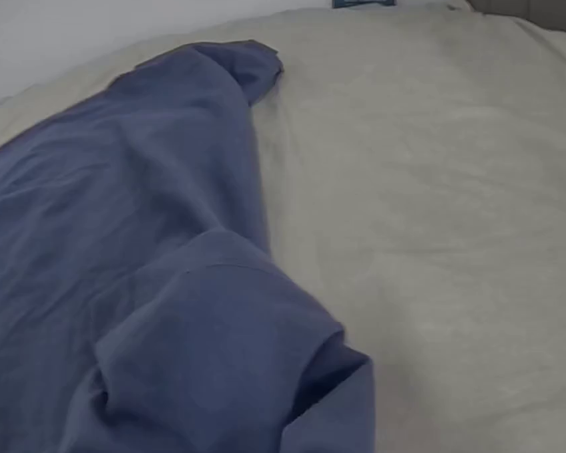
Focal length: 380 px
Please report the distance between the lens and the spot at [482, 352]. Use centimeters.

14.3 cm.

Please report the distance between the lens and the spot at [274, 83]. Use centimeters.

38.1 cm.

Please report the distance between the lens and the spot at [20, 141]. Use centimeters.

39.6 cm.

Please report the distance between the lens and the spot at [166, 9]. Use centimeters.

94.0 cm.

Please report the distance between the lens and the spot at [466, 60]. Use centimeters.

40.4 cm.

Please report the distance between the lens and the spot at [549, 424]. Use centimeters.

11.3 cm.

